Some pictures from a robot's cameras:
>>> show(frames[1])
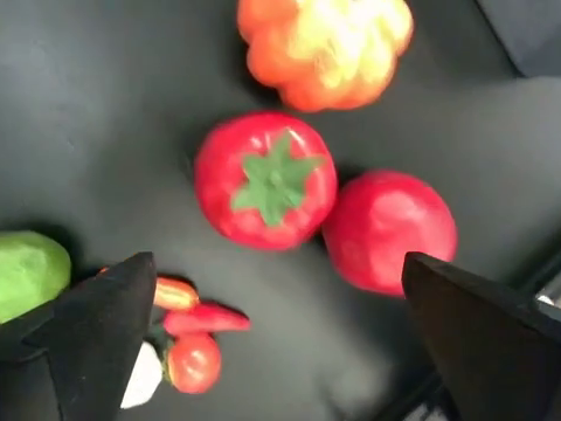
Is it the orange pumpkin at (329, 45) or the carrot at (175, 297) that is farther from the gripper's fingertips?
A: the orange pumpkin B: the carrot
B
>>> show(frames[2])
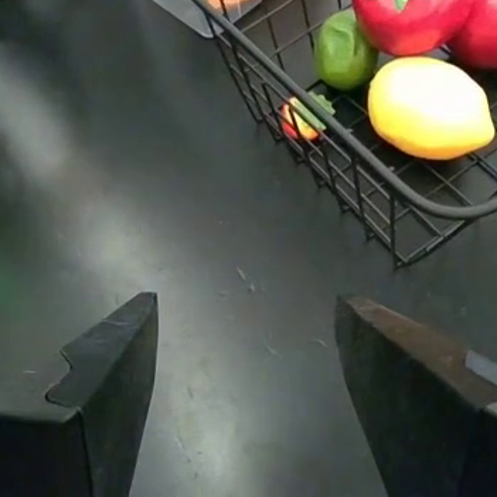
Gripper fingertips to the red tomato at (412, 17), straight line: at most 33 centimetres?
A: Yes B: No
A
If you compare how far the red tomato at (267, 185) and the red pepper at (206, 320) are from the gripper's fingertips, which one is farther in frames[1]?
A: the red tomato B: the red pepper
B
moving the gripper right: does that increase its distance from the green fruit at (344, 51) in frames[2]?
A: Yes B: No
B
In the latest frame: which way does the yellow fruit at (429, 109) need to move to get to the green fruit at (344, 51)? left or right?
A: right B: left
B
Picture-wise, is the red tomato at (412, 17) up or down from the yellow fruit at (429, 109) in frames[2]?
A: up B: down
A
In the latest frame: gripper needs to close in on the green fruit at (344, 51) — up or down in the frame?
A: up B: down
A
